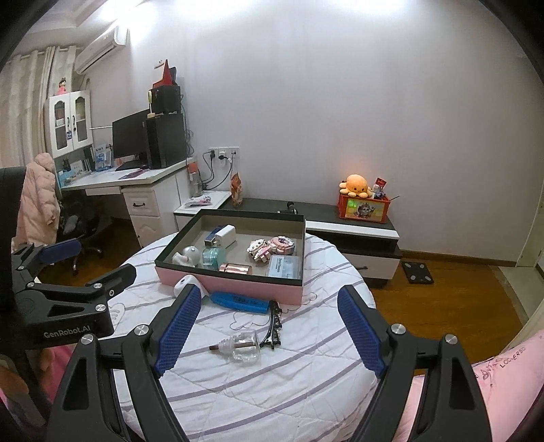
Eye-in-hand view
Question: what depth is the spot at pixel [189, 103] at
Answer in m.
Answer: Approximately 1.28 meters.

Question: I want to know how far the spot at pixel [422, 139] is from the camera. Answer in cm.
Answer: Roughly 107 centimeters from the viewpoint.

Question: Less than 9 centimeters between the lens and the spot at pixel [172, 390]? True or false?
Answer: false

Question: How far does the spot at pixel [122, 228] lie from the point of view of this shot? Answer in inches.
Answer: Close to 79 inches.

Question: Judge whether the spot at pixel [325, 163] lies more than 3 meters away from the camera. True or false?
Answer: false

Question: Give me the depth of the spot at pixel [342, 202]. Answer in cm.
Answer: Approximately 125 centimeters.

